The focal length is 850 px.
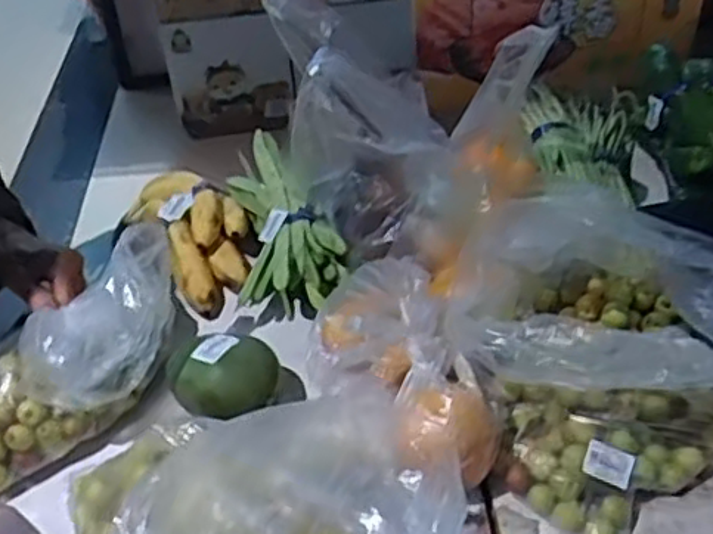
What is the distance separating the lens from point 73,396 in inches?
29.63

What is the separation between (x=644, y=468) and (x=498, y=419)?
0.402ft

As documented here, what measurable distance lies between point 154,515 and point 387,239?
384 millimetres

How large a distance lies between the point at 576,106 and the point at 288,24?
1.327ft

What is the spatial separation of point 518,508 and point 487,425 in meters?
0.08

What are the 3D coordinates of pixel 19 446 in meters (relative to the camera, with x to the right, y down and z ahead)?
(-0.300, 0.160, 0.761)

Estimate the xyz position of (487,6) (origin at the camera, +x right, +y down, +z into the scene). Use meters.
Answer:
(0.413, -0.820, 2.686)

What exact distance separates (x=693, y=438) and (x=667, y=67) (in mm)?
518

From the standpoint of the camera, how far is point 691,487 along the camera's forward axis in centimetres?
70.9

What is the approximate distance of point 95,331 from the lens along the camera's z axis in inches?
29.64

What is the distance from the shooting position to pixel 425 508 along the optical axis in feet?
1.90

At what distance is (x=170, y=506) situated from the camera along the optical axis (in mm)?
621

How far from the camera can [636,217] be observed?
2.124 feet

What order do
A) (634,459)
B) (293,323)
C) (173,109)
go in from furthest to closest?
(173,109), (293,323), (634,459)

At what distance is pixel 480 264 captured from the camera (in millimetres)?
757

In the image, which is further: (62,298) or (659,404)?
(62,298)

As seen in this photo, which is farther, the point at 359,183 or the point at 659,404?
the point at 359,183

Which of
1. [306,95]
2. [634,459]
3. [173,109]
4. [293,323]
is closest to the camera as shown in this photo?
[634,459]

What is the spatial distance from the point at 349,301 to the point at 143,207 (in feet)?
1.15

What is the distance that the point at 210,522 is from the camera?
2.064ft

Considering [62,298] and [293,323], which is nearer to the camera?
[62,298]

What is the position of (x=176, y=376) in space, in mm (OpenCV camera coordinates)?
(-167, 102, 793)

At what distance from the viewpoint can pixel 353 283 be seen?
804 millimetres
